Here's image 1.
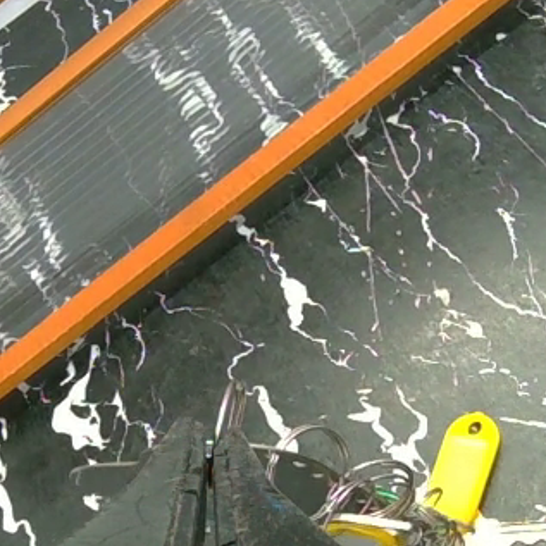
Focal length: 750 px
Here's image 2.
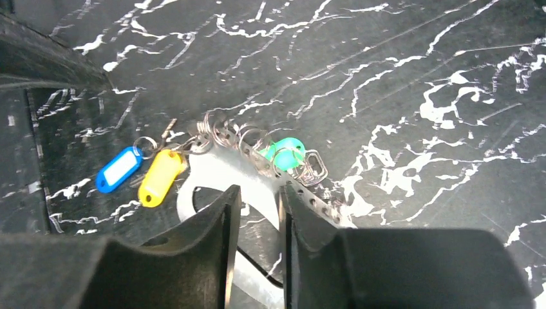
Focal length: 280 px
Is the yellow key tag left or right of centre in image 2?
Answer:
left
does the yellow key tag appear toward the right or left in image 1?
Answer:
right
